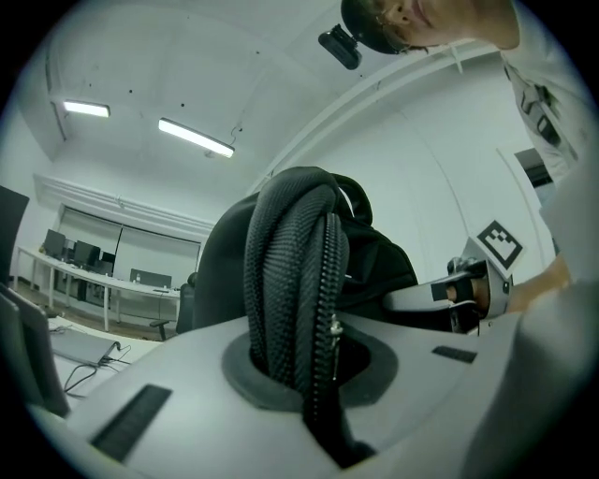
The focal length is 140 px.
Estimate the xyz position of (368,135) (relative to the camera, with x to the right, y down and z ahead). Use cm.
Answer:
(73.9, -113.1, 127.5)

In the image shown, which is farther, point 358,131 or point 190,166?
point 190,166

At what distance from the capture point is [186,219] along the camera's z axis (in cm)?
202.3

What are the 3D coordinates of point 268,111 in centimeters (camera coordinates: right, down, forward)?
(-47.5, -180.0, 159.9)

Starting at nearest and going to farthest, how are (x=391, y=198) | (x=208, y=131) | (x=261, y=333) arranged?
(x=261, y=333) → (x=391, y=198) → (x=208, y=131)

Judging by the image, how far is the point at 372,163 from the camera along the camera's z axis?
47.22 inches

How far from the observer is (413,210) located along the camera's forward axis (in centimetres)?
86.2

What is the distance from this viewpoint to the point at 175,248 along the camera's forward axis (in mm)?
2185

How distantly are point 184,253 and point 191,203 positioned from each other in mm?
971

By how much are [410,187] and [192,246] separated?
340.0 cm

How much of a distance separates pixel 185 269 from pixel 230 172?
6.846ft

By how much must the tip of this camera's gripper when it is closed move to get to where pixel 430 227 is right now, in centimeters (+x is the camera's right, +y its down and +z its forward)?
(85.6, -11.7, 64.5)

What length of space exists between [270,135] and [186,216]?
1944 mm

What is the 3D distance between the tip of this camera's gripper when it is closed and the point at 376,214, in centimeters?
117.6

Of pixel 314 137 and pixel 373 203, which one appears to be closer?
pixel 373 203

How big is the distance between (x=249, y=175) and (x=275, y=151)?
770 millimetres

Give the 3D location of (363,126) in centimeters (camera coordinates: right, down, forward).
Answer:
(73.3, -130.7, 133.5)

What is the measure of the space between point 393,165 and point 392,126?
503 mm

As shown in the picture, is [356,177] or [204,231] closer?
[356,177]

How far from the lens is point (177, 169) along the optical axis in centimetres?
200.8

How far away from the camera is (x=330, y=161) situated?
165.0 cm

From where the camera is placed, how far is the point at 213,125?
1655 millimetres

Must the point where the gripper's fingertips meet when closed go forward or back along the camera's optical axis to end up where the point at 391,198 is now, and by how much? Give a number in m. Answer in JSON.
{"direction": "forward", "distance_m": 0.896}

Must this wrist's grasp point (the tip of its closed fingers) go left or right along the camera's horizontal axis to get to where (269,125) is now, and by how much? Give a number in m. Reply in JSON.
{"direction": "left", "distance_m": 0.502}

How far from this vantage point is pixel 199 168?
2.181 m

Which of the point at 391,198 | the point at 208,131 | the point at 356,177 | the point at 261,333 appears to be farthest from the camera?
the point at 208,131

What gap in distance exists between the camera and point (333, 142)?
1.679 meters
